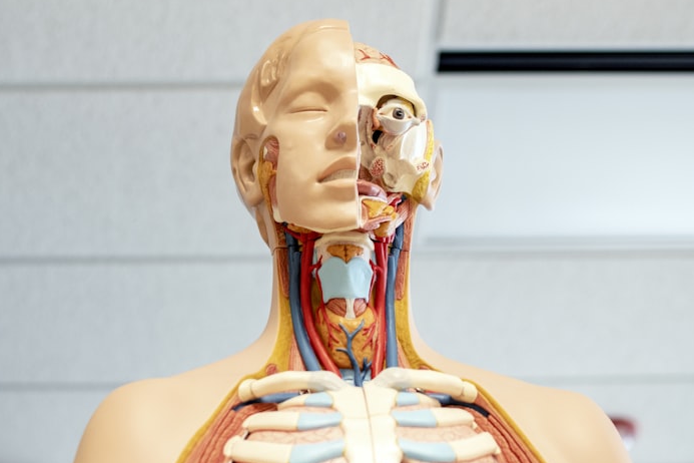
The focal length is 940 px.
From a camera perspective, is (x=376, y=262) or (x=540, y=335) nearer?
(x=376, y=262)

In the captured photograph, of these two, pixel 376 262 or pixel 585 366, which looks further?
pixel 585 366

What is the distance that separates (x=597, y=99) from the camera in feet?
6.51

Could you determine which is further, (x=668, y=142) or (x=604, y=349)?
(x=604, y=349)

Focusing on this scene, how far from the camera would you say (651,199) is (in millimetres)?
2201

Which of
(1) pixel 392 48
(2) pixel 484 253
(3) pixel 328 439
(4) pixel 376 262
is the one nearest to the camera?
(3) pixel 328 439

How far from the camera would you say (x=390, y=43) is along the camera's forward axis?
1.83 meters

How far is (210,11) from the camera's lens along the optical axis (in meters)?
1.76

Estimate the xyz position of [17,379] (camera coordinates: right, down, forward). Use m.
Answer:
(-0.86, 0.39, 2.43)

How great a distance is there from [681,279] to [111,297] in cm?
139

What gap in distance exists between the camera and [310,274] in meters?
1.12

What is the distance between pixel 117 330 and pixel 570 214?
1.13 meters

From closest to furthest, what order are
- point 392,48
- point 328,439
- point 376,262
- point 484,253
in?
point 328,439 → point 376,262 → point 392,48 → point 484,253

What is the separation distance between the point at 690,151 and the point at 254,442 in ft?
4.93

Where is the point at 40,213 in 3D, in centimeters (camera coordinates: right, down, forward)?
(-68, -4, 206)

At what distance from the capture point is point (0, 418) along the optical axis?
2548 mm

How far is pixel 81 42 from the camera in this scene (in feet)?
5.87

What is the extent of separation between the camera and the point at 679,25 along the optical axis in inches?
73.1

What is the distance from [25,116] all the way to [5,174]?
0.16 meters

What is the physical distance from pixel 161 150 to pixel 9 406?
1.00 metres

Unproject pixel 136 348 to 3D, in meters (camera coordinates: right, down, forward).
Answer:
(-0.53, 0.30, 2.38)

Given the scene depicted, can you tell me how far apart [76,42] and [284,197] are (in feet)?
3.06

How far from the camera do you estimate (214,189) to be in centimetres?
205
